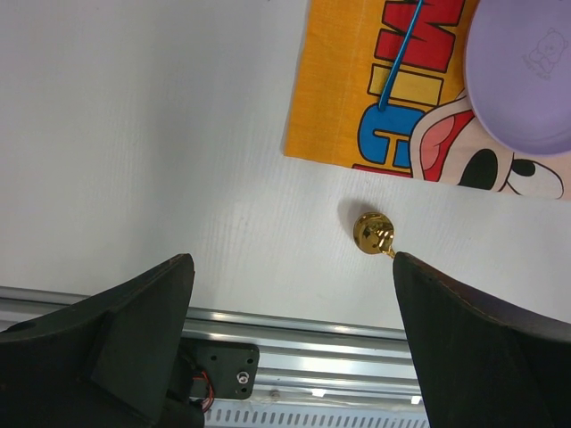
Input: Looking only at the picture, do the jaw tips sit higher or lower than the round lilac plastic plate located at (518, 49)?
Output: lower
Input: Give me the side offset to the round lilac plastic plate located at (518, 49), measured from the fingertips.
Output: right by 21.5cm
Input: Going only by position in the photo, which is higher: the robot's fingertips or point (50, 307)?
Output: the robot's fingertips
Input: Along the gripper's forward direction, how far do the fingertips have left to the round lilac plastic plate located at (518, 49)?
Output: 25.4cm
